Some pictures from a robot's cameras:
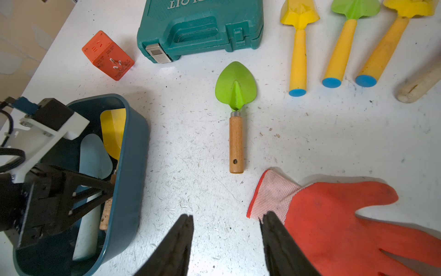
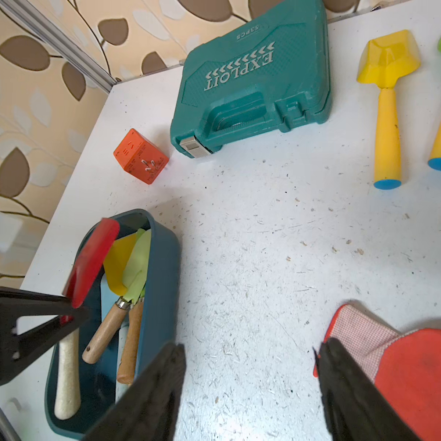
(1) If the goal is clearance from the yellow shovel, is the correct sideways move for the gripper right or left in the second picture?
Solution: left
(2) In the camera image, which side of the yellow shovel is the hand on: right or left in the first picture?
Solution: left
